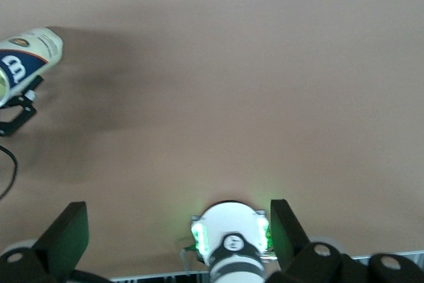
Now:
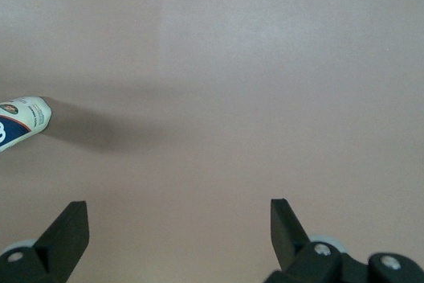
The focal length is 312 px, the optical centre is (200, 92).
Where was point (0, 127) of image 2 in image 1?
[16, 61]
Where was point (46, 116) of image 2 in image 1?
[58, 46]
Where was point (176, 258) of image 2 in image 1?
[213, 159]
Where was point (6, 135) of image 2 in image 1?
[25, 69]
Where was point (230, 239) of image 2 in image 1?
[263, 134]
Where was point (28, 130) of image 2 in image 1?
[45, 62]
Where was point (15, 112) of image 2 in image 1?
[27, 45]
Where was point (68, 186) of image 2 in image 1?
[98, 111]
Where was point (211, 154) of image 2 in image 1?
[234, 57]
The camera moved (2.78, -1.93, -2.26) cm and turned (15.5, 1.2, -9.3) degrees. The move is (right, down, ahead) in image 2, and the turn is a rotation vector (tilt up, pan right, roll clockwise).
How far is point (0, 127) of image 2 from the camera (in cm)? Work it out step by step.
Same point in image 1: (16, 61)
Lens distortion: small
With the camera's turn undone = (16, 61) rotated by (-15.5, -1.2, 9.3) degrees = (8, 115)
Disparity in y = 115 − 127 = -12 px
Pixels from centre = 115 − 92 = 23 px
Depth = (focal length × move down − pixels from centre × move ahead) ÷ disparity = (312 × (-1.93) − 23 × (-2.26)) ÷ (-12) = (-602.16 − (-51.98)) ÷ (-12) = -550.18 ÷ (-12) = 45.8 cm
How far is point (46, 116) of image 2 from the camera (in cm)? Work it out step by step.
Same point in image 1: (58, 46)
Lens distortion: small
With the camera's turn undone = (58, 46) rotated by (-15.5, -1.2, 9.3) degrees = (54, 108)
Disparity in x = 54 − 46 = 8 px, too small to triangulate
Depth ≈ 59.1 cm
